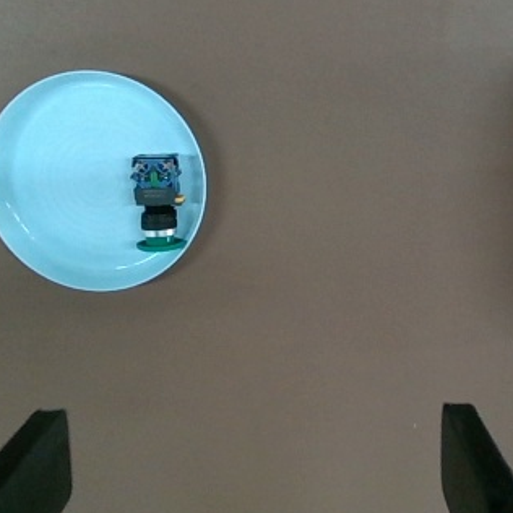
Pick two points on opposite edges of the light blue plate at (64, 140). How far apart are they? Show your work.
True size ≈ 18.3 cm
Opposite edges: (94, 72), (94, 289)
Size in pixels = 289 - 72 = 217 px
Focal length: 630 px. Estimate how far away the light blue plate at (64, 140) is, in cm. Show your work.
Distance from the camera = focal length * true size / size in pixels = 630 * 18.3 / 217 = 53.1 cm
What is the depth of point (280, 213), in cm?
53.8
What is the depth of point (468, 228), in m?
0.54
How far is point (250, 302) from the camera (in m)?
0.55
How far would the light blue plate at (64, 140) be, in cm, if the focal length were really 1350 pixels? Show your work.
Distance from the camera = focal length * true size / size in pixels = 1350 * 18.3 / 217 = 113.8 cm
